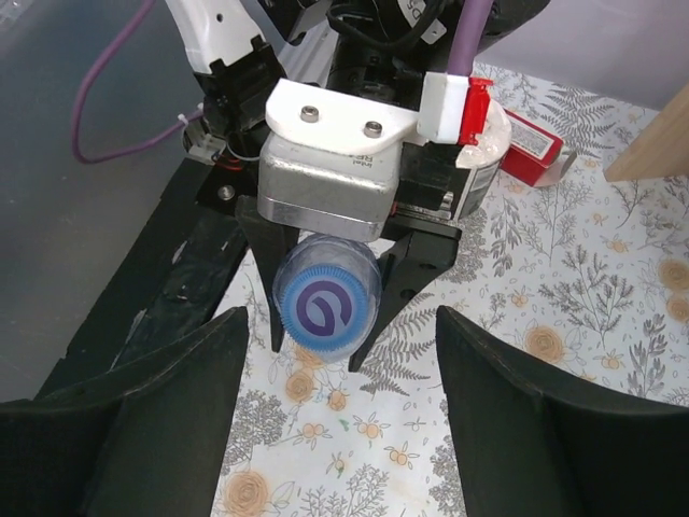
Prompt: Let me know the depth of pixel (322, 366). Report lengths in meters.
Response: It's about 0.428 meters away.

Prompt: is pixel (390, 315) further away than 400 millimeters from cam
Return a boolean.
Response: False

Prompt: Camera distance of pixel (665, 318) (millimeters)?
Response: It's roughly 449 millimeters from the lens.

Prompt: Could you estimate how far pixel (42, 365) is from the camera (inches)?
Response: Looks like 16.9 inches.

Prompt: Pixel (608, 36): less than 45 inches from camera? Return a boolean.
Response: True

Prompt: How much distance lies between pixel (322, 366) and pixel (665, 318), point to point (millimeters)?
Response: About 371 millimeters.

